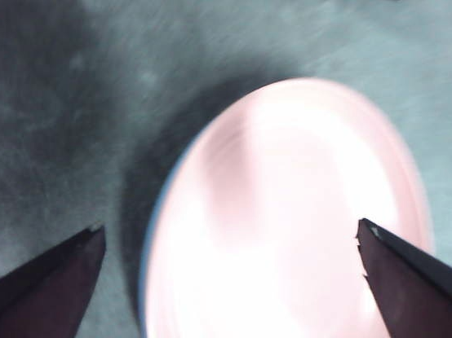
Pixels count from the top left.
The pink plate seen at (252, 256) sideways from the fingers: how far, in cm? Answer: Right 1.0 cm
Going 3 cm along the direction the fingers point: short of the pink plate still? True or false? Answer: True
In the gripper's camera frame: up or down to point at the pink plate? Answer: Down
